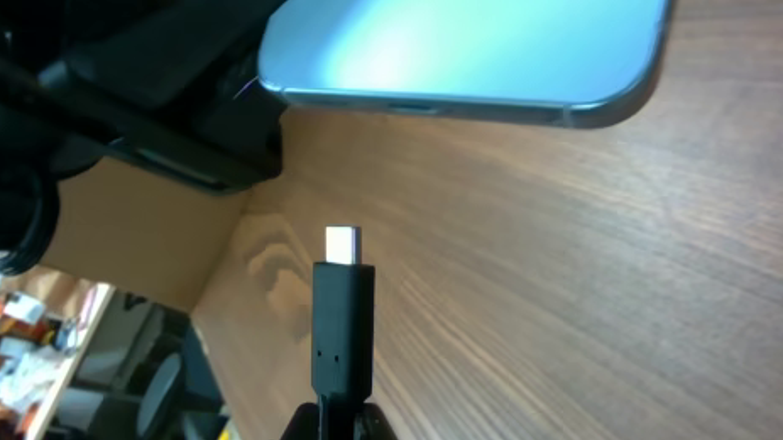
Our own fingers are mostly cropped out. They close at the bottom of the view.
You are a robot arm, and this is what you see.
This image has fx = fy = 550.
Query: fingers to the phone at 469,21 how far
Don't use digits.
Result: Seventy-one millimetres
